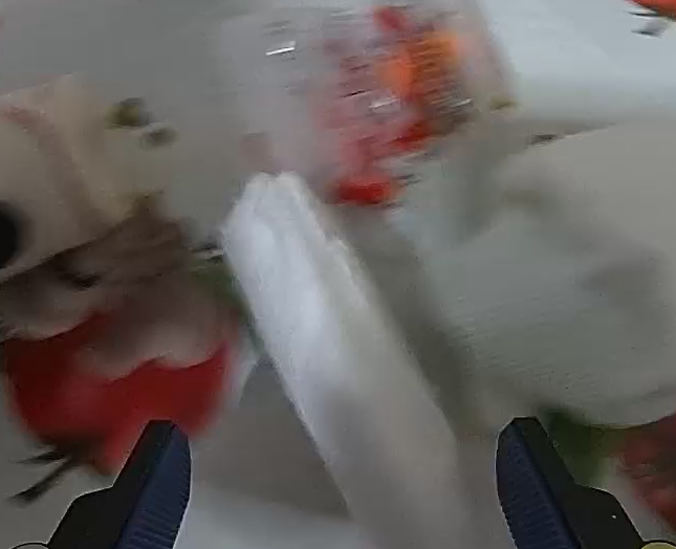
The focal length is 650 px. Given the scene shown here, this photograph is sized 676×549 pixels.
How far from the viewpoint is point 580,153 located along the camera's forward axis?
13.7 centimetres

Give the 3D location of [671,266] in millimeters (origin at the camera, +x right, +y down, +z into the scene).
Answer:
(69, -1, 121)

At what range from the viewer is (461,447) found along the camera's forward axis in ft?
0.499

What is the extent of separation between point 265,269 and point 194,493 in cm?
6.1

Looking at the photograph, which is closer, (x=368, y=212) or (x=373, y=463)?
(x=373, y=463)

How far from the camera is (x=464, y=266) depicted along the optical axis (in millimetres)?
150

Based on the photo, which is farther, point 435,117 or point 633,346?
point 435,117

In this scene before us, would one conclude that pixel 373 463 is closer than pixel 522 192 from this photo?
Yes

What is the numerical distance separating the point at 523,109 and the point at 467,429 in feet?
0.335

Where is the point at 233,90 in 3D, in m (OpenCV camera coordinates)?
(-0.033, -0.058, 0.197)

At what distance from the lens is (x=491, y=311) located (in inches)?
5.50

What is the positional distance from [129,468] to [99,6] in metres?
0.186

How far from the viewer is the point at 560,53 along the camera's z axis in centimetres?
20.4

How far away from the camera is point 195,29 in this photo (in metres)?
0.209

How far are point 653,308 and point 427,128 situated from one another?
7.1 centimetres

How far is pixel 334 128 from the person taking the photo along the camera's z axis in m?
0.159

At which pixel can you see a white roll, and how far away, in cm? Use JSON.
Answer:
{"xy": [372, 392], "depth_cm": 11.9}

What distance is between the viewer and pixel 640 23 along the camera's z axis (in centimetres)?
21.2
